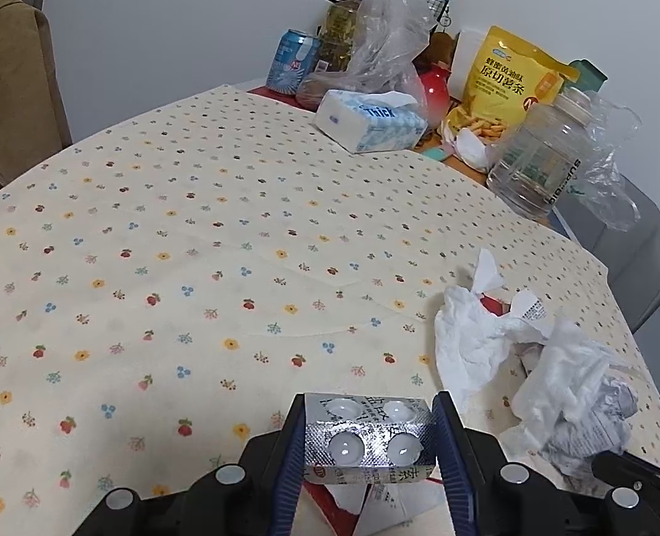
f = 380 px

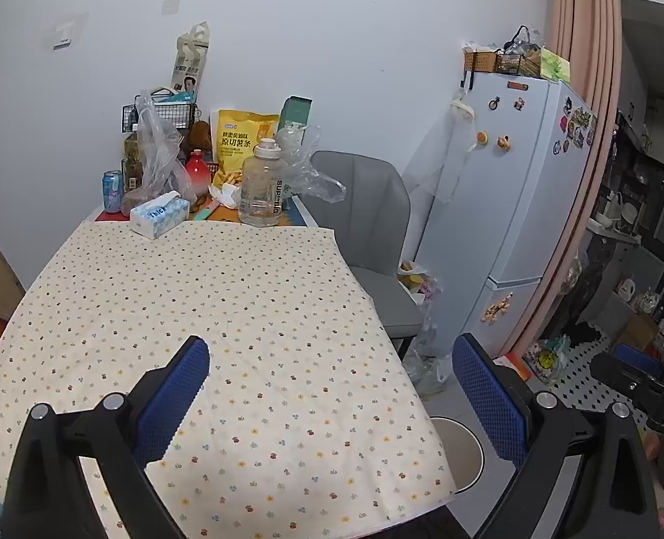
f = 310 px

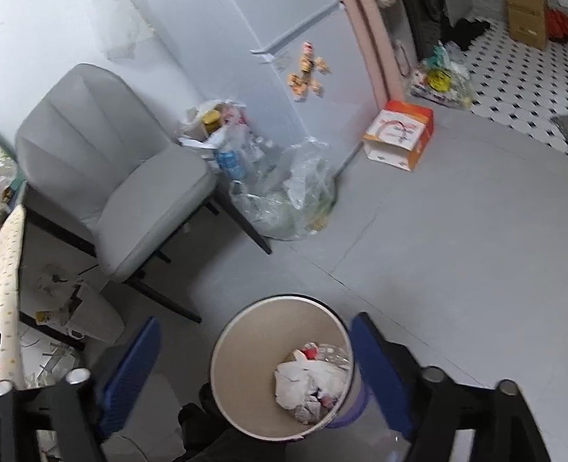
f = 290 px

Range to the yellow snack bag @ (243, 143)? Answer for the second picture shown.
891 millimetres

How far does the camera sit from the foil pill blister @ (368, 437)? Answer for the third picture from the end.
109 millimetres

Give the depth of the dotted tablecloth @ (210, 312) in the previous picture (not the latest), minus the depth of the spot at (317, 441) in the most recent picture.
-177 millimetres

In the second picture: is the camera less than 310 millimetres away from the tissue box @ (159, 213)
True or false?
false

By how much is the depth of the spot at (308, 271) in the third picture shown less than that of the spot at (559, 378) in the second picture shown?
502 millimetres

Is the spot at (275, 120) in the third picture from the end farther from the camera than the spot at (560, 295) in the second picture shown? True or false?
false

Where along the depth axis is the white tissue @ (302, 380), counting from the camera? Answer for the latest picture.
574 millimetres

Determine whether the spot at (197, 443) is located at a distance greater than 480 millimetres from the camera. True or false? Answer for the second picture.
false

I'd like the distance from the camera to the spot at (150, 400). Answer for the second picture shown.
71 millimetres

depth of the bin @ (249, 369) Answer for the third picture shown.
539 millimetres

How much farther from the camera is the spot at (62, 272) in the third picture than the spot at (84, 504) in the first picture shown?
958 millimetres

